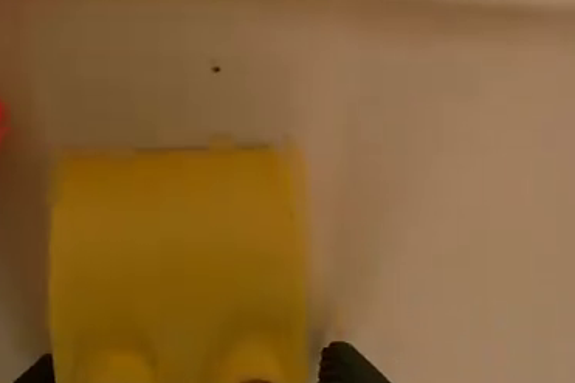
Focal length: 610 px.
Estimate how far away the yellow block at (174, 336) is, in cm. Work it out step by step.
True span ≈ 2.9 cm
Edge pixels: (51, 336), (307, 336)
Span in the image = 307 − 51 = 256 px
Depth = focal length × true span ÷ span in the image = 610 × 2.9 ÷ 256 = 6.9 cm
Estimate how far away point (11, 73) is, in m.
0.074
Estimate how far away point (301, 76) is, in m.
0.078
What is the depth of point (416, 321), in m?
0.095
